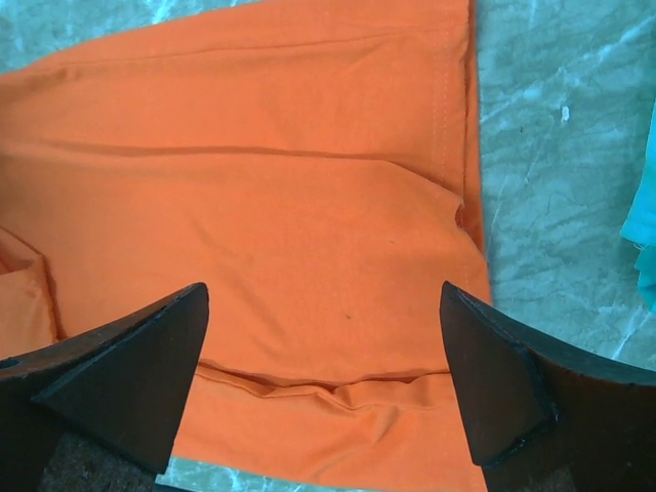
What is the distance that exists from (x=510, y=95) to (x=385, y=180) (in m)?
0.079

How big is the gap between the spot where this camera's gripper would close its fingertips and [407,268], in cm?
10.8

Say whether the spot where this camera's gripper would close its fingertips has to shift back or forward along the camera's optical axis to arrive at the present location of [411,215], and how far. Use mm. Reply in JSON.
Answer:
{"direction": "forward", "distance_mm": 88}

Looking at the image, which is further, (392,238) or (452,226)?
(392,238)

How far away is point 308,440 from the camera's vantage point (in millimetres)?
293

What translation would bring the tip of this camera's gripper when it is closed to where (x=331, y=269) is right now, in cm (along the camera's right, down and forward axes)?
(0.2, -0.2, 11.3)

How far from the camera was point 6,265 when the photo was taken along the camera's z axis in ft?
1.196

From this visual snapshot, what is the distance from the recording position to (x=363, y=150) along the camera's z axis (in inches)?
9.45

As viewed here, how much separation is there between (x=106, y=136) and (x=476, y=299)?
29.6 cm

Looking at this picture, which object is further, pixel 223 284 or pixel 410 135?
pixel 223 284

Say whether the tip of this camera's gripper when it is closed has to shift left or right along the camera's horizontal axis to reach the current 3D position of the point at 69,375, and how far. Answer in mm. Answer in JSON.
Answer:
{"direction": "left", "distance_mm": 44}

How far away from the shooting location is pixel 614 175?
0.664 feet

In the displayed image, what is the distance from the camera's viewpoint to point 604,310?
21.6cm

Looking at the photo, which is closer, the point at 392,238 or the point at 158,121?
the point at 392,238

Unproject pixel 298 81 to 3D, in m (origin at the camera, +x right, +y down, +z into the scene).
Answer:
(-0.023, -0.099, 0.244)

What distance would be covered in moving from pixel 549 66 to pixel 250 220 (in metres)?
0.196

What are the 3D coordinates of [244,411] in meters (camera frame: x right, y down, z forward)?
(-0.070, 0.128, 0.307)

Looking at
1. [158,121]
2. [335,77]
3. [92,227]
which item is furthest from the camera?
[92,227]

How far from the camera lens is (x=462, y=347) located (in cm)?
12.1

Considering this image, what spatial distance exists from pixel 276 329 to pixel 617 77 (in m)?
0.246

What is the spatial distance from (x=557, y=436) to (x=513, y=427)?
1.9cm

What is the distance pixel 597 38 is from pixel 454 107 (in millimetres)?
72

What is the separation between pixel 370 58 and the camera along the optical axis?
228 millimetres

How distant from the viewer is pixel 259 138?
0.260 meters

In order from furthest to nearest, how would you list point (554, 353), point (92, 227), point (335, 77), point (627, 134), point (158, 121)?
point (92, 227) > point (158, 121) > point (335, 77) > point (627, 134) > point (554, 353)

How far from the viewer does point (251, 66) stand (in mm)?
252

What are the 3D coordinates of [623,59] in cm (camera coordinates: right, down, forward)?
(13.9, -8.9, 19.2)
